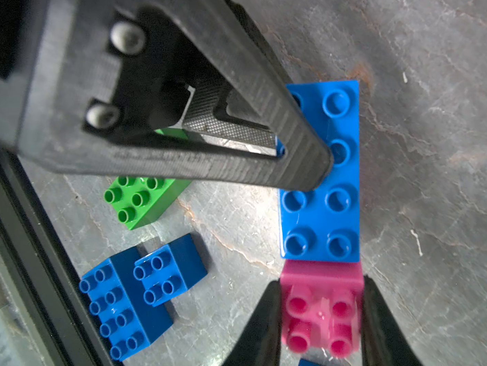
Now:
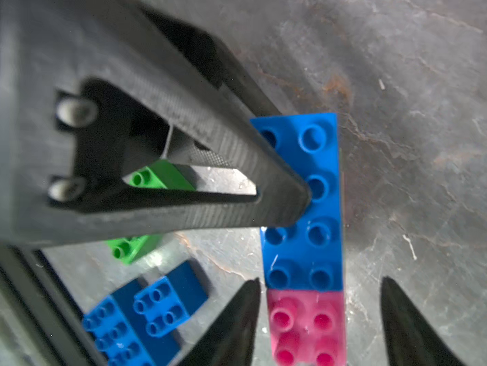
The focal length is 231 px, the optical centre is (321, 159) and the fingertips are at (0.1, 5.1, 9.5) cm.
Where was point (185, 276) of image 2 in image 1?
[187, 248]
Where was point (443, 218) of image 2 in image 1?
[453, 217]
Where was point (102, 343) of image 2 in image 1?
[96, 306]
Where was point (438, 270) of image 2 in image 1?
[443, 269]
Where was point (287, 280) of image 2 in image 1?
[303, 248]
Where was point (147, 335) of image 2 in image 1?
[144, 302]
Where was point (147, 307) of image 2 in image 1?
[146, 274]
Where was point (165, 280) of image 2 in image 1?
[167, 248]
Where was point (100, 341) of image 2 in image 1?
[95, 303]
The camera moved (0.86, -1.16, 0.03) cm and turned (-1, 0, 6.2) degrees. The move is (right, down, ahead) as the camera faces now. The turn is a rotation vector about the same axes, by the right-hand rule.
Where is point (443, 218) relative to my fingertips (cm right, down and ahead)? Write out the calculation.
Same point in image 1: (453, 217)
Lens distortion: small
With the camera's turn undone = (453, 217) rotated by (1, 0, -6.2) degrees = (458, 198)
Disparity in y = 198 - 218 = -20 px
Pixels from centre = 198 - 159 = 39 px
Depth = (focal length · move down - pixels from centre · move ahead) / disparity = (231 · (-1.16) - 39 · 0.03) / (-20) = (-267.96 - 1.17) / (-20) = -269.13 / (-20) = 13.5 cm
Right of the camera ≈ 7.2 cm
Down from the camera ≈ 3.2 cm
From the fingertips = (right, down, depth) - fingertips = (7.2, 3.2, 13.5) - (0.1, 5.1, 9.5) = (7.1, -1.9, 4.0) cm
Between the fingers? no
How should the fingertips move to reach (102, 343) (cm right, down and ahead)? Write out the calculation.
Same point in image 1: (96, 306)
Lens distortion: small, but non-square pixels can throw off triangulation
Depth by eye ≈ 16.7 cm
Right of the camera ≈ -15.9 cm
Down from the camera ≈ 12.4 cm
From the fingertips = (right, down, depth) - fingertips = (-15.9, 12.4, 16.7) - (0.1, 5.1, 9.5) = (-16.0, 7.3, 7.2) cm
Between the fingers? no
